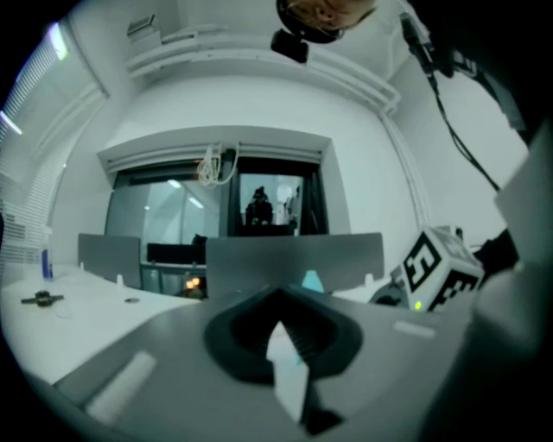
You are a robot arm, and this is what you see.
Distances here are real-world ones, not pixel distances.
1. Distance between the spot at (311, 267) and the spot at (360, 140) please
50.3 inches
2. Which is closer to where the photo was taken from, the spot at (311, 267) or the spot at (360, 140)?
the spot at (311, 267)
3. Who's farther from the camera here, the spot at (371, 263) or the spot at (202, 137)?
the spot at (202, 137)
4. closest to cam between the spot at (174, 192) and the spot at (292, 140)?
the spot at (292, 140)
